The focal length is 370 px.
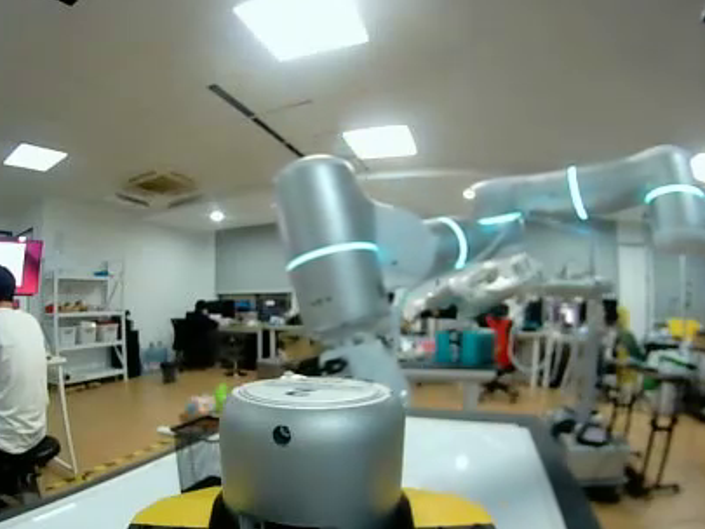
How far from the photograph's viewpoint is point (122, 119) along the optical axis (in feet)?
8.25

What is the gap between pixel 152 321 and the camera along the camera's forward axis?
16.631 feet

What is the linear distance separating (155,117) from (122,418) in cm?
270.4

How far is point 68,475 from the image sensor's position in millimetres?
1455

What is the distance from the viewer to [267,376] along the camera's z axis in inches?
191.93

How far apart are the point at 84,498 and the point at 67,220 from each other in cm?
511.1

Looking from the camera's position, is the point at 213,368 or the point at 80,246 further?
the point at 213,368

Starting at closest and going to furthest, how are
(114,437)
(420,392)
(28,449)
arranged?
(28,449), (114,437), (420,392)

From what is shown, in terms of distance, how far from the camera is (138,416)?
2770mm

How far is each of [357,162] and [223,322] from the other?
3.35m

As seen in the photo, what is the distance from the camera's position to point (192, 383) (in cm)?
430.0

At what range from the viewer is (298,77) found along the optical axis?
2.40 m

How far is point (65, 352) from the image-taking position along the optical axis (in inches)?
142.21

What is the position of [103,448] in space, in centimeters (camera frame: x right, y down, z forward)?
(-180.8, 126.3, 197.7)

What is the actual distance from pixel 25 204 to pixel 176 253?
271.8cm

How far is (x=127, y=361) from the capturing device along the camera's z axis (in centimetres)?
444.0

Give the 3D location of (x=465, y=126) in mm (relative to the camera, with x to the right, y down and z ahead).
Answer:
(1020, -1276, 3068)

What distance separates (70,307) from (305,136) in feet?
11.71

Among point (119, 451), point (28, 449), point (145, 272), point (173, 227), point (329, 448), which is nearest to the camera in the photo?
point (329, 448)

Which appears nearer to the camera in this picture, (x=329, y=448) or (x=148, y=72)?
(x=329, y=448)

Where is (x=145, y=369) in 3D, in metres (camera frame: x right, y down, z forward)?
(-3.136, 1.501, 4.787)

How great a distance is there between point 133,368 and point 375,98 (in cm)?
470.0

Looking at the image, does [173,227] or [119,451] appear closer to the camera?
[119,451]
